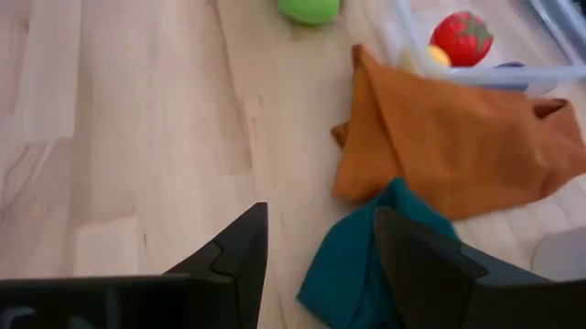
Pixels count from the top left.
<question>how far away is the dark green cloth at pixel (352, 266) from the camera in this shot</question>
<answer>Close to 7.6 in.</answer>
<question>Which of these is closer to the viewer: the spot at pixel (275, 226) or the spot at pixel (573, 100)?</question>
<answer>The spot at pixel (275, 226) is closer.</answer>
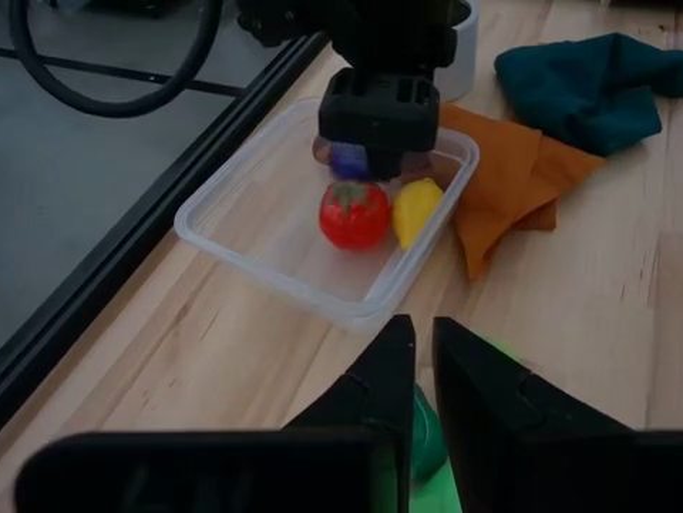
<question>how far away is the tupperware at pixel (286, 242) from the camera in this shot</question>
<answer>Close to 15.3 in.</answer>
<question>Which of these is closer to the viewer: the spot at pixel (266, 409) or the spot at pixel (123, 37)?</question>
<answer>The spot at pixel (266, 409) is closer.</answer>
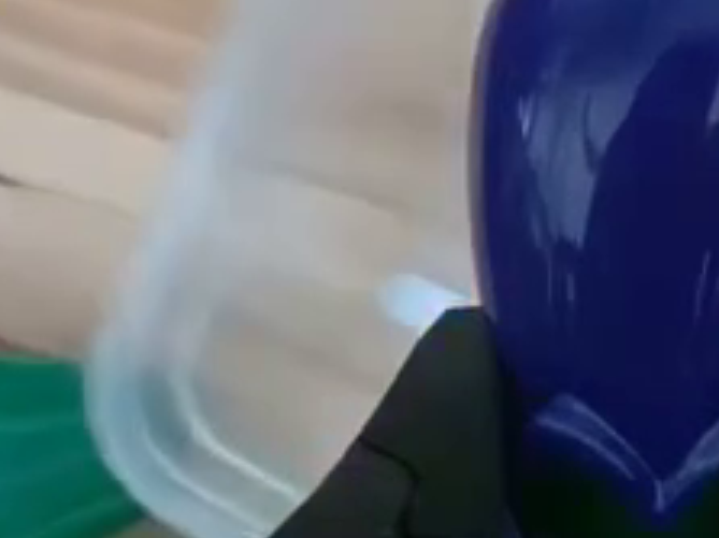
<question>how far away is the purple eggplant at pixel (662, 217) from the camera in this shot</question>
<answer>Close to 3.4 in.</answer>
